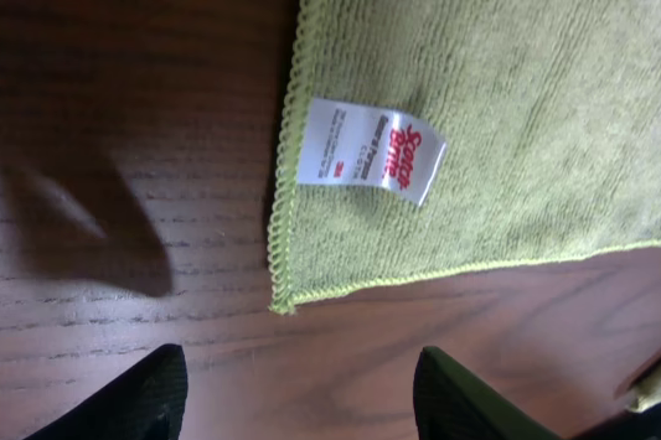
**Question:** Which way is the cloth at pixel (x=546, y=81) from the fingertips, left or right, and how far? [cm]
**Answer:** The horizontal offset in the image from the tool tip to the cloth at pixel (x=546, y=81) is 7.8 centimetres right.

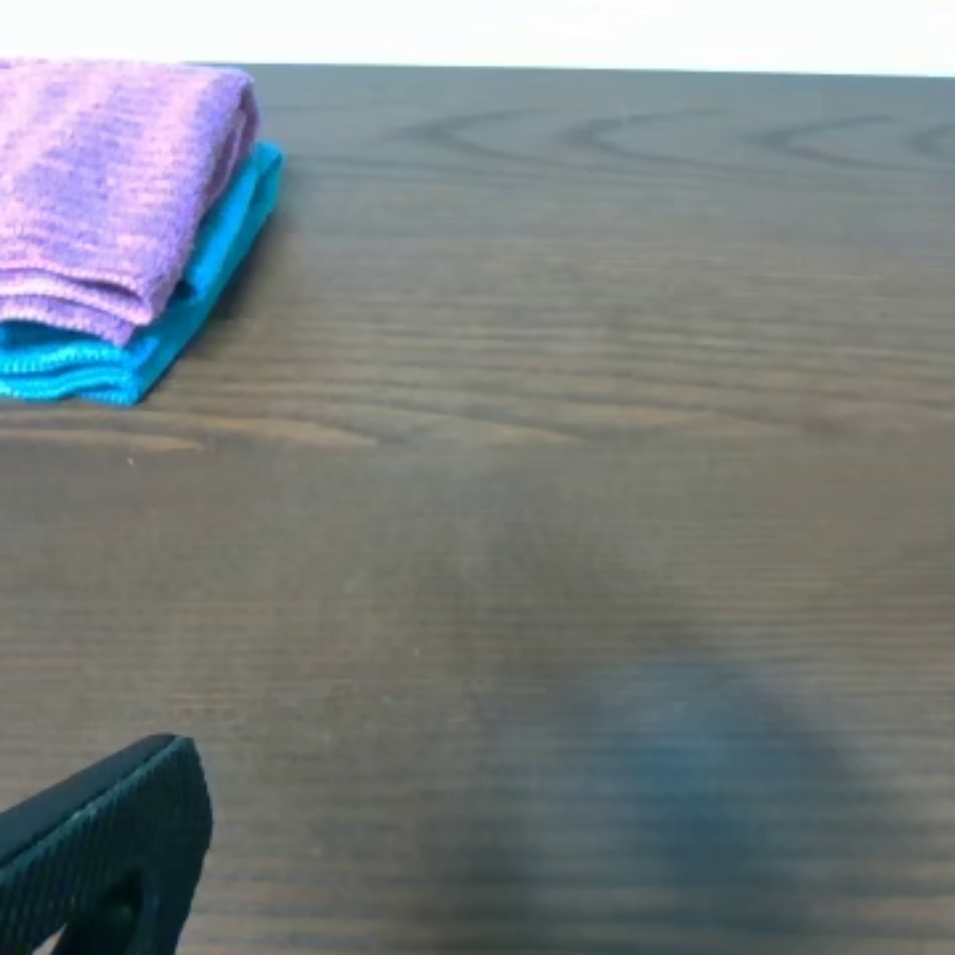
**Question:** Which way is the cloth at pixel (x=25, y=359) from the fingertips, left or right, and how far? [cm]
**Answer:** The horizontal offset in the image from the tool tip to the cloth at pixel (x=25, y=359) is 20.7 centimetres left.

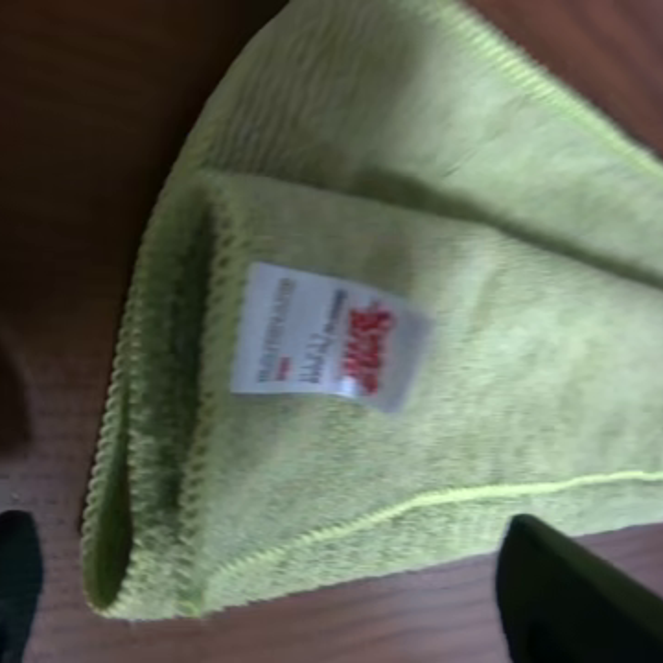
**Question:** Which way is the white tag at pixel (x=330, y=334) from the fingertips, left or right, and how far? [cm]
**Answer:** The horizontal offset in the image from the tool tip to the white tag at pixel (x=330, y=334) is 1.3 centimetres right.

